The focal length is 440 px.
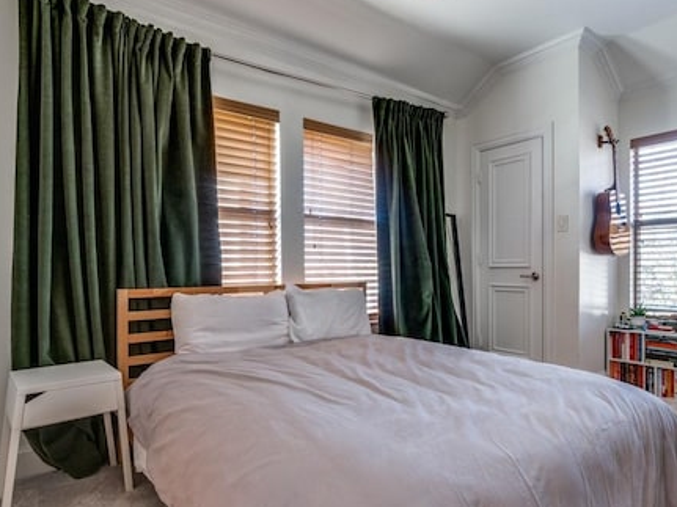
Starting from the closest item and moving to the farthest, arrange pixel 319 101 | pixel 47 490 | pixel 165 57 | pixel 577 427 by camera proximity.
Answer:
pixel 577 427 → pixel 47 490 → pixel 165 57 → pixel 319 101

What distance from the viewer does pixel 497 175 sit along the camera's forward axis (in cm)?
375

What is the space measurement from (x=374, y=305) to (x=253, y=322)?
131 centimetres

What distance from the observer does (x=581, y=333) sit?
3.08m

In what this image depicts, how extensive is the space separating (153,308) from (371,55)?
7.61 feet

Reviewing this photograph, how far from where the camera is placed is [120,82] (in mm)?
2455

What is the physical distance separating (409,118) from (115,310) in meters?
2.53

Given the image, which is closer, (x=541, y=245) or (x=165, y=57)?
(x=165, y=57)

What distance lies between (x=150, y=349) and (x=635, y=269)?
359 centimetres

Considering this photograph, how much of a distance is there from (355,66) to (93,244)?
2.19 metres

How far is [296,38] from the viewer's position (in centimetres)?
308

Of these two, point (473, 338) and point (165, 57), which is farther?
point (473, 338)

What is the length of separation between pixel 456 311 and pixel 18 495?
307 centimetres

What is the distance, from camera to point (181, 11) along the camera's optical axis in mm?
2719

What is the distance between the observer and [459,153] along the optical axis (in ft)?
13.3

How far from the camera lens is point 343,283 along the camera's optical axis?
3.21 metres

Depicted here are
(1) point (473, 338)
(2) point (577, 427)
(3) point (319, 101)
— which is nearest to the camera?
(2) point (577, 427)

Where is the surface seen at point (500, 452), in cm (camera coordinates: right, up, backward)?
(37, -45, -94)

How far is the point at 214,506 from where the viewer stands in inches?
41.2

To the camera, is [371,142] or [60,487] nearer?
[60,487]

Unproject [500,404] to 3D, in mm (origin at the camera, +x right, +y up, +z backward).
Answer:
(488, -454, -1245)

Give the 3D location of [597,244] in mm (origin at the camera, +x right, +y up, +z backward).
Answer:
(1985, 73, -3129)

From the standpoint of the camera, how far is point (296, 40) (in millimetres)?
3092
